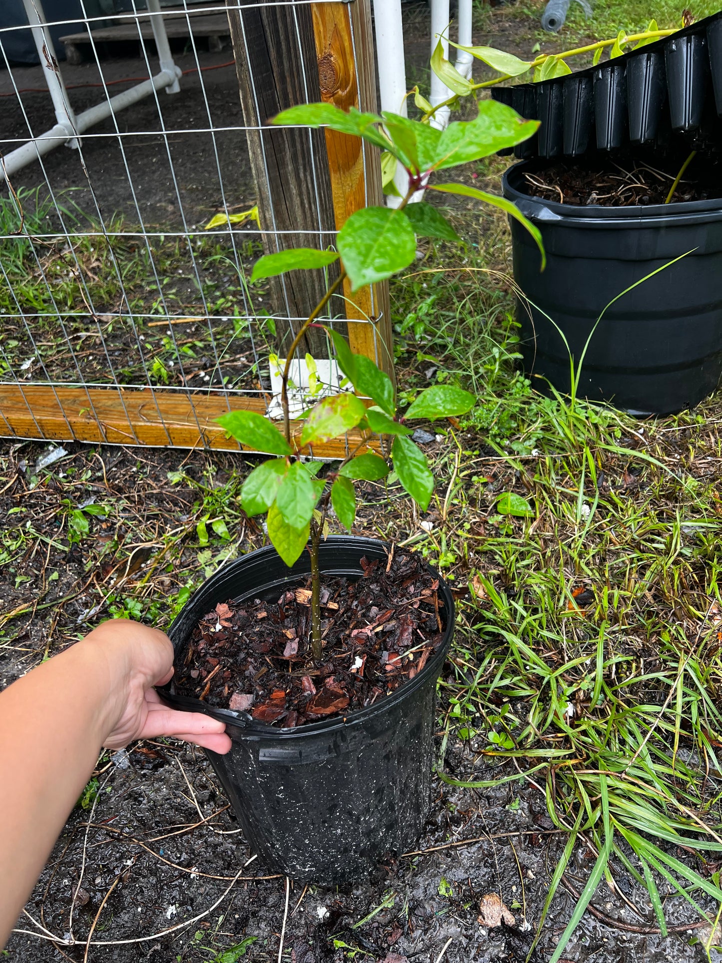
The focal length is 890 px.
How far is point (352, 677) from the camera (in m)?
0.80
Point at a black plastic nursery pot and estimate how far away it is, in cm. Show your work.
Pixel: (325, 761)
Edge pixels: (270, 547), (356, 879)
Apparent size = √((356 − 270)² + (879 − 547)²) = 343 px
True size ≈ 31.1 cm
Distance from the camera = focal length × true size ÷ apparent size = 890 × 31.1 ÷ 343 = 80.7 cm
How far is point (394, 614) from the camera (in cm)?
83.4
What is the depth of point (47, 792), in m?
0.60
